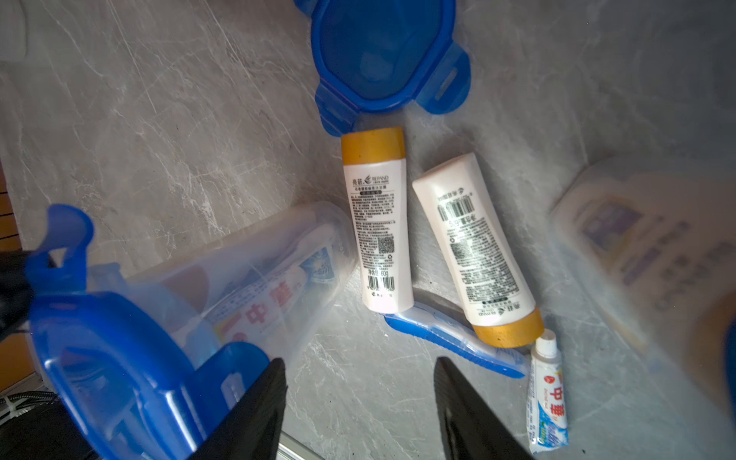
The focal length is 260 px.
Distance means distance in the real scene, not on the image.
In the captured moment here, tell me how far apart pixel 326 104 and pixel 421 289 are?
0.14 metres

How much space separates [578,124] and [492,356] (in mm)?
149

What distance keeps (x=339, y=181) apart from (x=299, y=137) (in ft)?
0.14

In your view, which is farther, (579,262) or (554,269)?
(554,269)

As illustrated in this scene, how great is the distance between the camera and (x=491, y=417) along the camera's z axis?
6.6 cm

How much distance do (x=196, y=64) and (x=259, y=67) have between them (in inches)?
2.37

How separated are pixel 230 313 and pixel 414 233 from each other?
0.433 feet

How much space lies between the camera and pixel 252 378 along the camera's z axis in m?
0.09

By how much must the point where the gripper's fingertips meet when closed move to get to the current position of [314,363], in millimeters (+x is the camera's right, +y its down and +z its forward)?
(-47, 83, 169)

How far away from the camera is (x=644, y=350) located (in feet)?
0.28

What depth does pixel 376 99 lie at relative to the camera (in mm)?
158

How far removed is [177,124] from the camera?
229 millimetres

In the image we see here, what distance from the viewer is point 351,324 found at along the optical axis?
23.4 cm

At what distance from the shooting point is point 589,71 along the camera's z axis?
135 millimetres

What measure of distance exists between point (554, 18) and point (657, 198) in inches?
3.88

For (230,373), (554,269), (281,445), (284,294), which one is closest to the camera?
(230,373)

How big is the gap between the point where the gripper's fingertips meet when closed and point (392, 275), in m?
0.09

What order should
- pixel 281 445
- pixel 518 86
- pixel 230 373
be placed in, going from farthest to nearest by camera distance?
pixel 281 445, pixel 518 86, pixel 230 373

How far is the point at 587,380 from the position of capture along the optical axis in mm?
182

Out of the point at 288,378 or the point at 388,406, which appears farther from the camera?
the point at 288,378

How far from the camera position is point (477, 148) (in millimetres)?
161

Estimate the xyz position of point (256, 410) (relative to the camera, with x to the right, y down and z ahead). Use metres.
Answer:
(-0.028, 0.047, 0.070)

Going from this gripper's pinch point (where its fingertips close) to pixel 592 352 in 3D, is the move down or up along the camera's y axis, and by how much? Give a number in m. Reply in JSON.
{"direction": "down", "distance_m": 0.031}

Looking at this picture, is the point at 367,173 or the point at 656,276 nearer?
the point at 656,276

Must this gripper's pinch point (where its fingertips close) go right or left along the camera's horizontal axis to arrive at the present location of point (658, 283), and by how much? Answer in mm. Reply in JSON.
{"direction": "right", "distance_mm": 91}

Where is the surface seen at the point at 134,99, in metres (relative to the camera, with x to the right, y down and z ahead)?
(-0.206, -0.106, 0.236)

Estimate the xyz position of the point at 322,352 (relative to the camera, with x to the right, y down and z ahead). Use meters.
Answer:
(-0.037, 0.118, 0.255)
